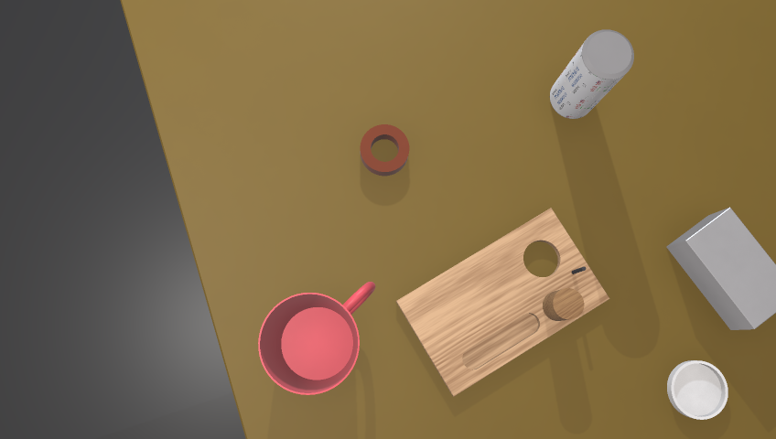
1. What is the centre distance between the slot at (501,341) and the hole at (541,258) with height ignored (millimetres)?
103 millimetres
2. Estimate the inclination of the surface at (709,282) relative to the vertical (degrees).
0 degrees
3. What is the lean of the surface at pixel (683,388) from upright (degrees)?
90 degrees
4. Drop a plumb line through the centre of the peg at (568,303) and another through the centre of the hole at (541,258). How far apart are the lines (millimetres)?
55 millimetres
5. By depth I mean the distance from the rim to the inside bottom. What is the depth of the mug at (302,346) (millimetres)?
114 millimetres
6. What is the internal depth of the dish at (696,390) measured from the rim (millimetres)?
9 millimetres
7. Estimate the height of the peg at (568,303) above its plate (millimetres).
45 millimetres
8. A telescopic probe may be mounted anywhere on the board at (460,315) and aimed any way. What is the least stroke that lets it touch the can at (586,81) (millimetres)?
111 millimetres
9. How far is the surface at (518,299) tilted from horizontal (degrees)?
0 degrees
